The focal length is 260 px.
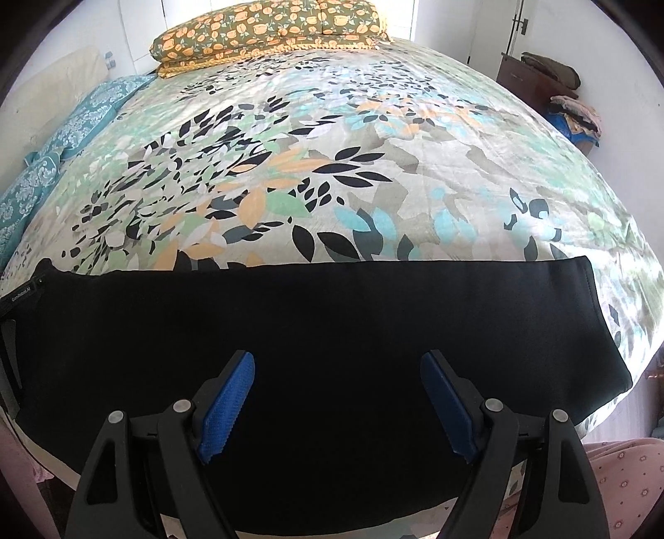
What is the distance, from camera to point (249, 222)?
0.21 meters

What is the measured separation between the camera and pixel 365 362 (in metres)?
0.14

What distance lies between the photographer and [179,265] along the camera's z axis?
184 millimetres

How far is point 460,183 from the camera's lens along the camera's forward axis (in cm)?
23.3

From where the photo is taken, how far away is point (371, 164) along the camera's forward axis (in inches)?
9.74

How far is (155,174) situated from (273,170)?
8.22 inches

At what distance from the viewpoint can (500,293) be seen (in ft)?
0.51

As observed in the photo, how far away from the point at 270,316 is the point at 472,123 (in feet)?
1.42

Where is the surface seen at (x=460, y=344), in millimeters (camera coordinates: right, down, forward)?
(75, 36, 138)

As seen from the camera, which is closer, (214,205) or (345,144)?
(214,205)

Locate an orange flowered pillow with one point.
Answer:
(265,29)

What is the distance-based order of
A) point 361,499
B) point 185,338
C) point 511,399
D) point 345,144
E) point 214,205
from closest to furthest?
point 361,499 → point 511,399 → point 185,338 → point 214,205 → point 345,144

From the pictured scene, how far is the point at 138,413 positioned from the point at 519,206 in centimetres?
38.8

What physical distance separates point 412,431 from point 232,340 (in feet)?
0.38

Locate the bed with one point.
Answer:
[373,165]

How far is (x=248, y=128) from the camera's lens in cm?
31.0

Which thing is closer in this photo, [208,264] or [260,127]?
[208,264]

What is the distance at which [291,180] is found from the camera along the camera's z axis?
0.24 meters

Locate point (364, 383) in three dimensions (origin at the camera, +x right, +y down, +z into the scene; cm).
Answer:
(1.5, 5.3, 13.0)
